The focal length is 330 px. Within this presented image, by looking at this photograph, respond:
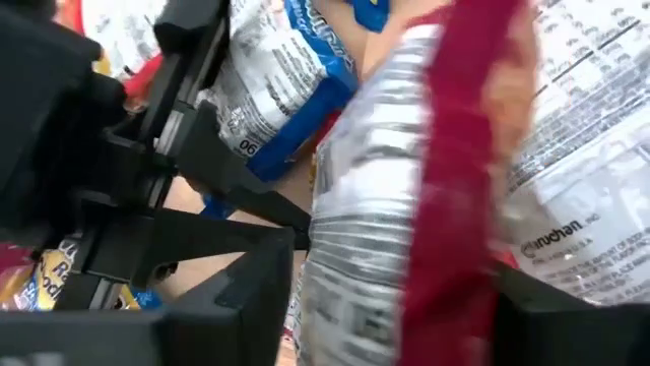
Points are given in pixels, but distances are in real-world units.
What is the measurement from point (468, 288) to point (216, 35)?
0.150 meters

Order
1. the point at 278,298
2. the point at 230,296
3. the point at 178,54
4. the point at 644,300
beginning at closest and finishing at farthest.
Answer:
the point at 230,296, the point at 278,298, the point at 644,300, the point at 178,54

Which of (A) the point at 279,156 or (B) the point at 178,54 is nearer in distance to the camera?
(B) the point at 178,54

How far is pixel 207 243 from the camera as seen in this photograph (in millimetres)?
144

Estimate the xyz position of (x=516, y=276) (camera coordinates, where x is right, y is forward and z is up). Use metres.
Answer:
(0.039, 0.066, -0.019)

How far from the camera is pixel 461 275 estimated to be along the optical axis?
7.1 centimetres

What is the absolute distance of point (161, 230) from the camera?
13.3 centimetres

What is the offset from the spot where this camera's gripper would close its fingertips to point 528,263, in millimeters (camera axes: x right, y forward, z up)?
(69, 17, -13)

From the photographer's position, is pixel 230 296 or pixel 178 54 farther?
pixel 178 54

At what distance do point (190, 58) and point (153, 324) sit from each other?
5.58 inches

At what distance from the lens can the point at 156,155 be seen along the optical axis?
136mm

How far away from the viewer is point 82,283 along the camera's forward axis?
12.2cm

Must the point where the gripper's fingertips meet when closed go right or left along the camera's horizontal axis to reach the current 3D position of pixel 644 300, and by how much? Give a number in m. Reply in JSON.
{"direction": "right", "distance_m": 0.097}

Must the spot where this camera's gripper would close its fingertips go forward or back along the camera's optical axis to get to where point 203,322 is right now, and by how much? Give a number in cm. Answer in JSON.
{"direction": "back", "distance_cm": 6.5}

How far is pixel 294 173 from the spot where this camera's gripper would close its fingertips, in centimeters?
8.5

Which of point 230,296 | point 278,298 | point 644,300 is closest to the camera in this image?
point 230,296

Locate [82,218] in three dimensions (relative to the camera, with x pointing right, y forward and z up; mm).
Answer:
(-88, 119, -13)

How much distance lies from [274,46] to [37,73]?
0.097 metres

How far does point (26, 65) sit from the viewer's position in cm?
8.6

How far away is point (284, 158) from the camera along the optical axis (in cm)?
17.8

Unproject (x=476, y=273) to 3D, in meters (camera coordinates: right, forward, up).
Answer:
(0.033, 0.070, -0.020)

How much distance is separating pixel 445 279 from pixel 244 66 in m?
0.139

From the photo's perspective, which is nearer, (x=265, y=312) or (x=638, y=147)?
(x=265, y=312)

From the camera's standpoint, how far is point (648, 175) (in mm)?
112

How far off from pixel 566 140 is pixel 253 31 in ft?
0.480

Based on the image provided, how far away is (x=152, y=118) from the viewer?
0.447ft

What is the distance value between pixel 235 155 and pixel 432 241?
10.9 cm
